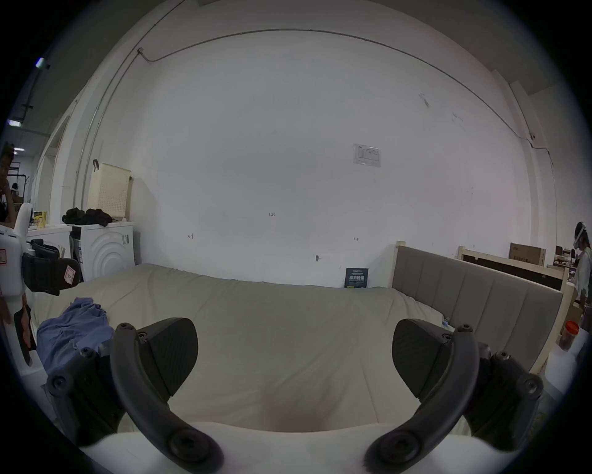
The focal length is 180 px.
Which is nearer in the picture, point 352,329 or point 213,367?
point 213,367

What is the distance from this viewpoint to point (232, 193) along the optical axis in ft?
3.873

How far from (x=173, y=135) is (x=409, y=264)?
2.114 meters

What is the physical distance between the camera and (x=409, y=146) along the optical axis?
1.134 m

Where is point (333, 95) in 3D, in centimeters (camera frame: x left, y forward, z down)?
(-30.4, 110.7, -115.6)

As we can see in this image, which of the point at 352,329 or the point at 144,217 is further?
the point at 144,217

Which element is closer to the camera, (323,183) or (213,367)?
(213,367)

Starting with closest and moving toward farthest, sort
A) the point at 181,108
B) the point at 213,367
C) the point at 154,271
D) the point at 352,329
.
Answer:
the point at 213,367, the point at 352,329, the point at 154,271, the point at 181,108

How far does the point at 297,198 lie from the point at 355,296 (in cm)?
73.9

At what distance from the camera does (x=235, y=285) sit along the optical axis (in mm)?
999

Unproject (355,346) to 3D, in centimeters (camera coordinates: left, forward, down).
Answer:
(-20.5, 51.2, 37.9)

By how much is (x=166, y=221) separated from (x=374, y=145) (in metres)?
1.781

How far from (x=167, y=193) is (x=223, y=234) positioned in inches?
25.15

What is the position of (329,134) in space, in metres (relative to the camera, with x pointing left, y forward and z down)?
(-0.244, 1.142, -0.760)

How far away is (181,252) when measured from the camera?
3.975ft

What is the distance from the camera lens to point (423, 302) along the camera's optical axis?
73.1cm

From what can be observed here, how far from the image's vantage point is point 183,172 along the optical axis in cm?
116.6

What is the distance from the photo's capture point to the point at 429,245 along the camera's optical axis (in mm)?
1201

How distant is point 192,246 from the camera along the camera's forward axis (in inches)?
47.56

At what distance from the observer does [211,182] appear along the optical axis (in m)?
1.174

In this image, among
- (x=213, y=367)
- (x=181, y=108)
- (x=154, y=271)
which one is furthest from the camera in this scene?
(x=181, y=108)

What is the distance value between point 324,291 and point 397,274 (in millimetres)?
539

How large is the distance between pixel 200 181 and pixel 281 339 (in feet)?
3.994
